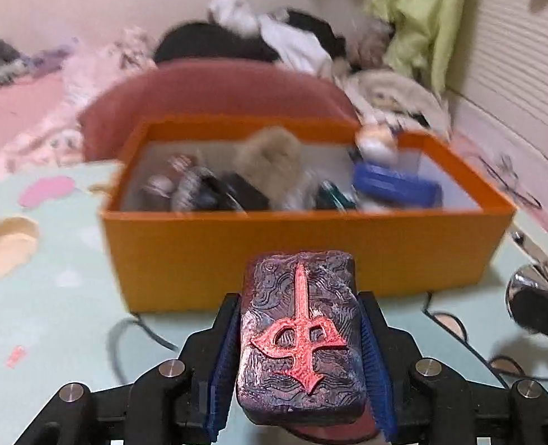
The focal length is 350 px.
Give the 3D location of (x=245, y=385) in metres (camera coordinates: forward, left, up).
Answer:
(0.089, 0.009, -0.045)

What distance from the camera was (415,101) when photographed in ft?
2.915

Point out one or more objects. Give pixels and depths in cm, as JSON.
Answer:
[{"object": "dark case", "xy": [302, 337], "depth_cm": 9.7}, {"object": "orange box", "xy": [299, 232], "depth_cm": 15.8}]

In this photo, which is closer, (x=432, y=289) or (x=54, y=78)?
(x=432, y=289)

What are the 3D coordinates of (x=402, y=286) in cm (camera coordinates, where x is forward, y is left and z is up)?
(20.1, -7.9, -4.0)

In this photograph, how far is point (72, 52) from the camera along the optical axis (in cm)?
107.1

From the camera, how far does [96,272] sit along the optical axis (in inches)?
7.99

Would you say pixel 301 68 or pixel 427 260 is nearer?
pixel 427 260

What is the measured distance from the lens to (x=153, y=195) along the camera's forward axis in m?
0.201

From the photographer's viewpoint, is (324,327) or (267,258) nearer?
(324,327)

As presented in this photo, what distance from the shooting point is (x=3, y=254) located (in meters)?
0.207

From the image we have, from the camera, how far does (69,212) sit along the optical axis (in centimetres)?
24.9

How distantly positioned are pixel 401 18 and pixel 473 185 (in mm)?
962

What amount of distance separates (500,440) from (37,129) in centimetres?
74.9

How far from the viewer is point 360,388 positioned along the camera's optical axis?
88 mm

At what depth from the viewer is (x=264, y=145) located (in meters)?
0.237

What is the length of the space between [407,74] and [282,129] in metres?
0.933

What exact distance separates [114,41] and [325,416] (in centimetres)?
141.5
